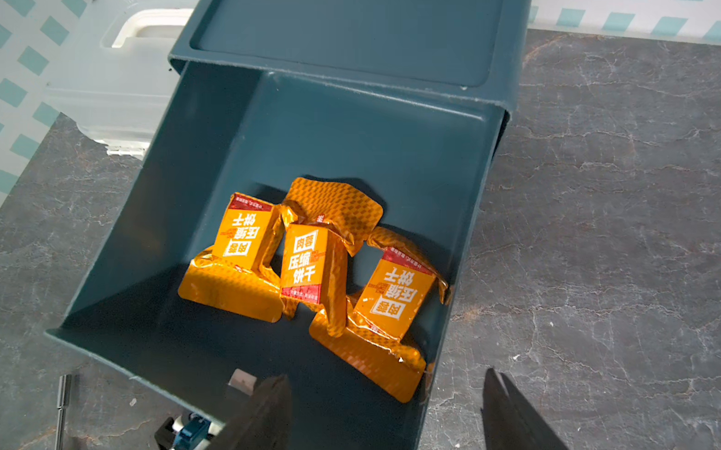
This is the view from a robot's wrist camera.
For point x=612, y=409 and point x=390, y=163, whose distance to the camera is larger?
point x=612, y=409
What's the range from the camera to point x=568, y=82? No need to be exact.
377 mm
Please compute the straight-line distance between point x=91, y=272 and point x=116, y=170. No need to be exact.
376 mm
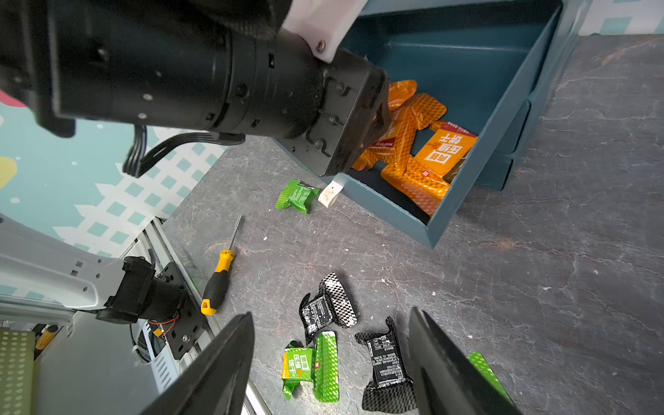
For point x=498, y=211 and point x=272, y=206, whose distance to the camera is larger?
point x=272, y=206
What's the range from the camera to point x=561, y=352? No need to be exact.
226 mm
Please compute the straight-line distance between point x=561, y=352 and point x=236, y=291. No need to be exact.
440 mm
